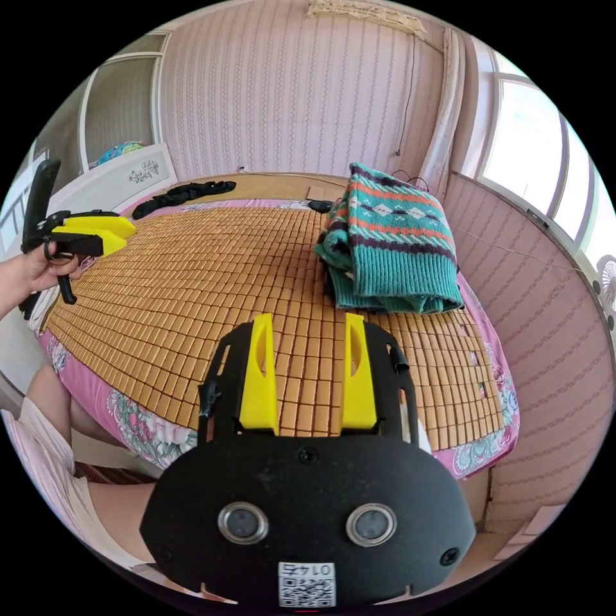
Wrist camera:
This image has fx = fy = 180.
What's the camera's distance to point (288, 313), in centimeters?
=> 34.9 centimeters.
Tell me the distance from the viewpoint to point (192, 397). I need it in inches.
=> 9.2 inches.
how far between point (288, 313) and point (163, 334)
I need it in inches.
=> 10.4 inches.
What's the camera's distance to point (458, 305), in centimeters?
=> 28.8 centimeters.
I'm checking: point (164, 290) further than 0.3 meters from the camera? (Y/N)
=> Y.
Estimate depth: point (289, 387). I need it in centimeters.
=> 26.2 centimeters.
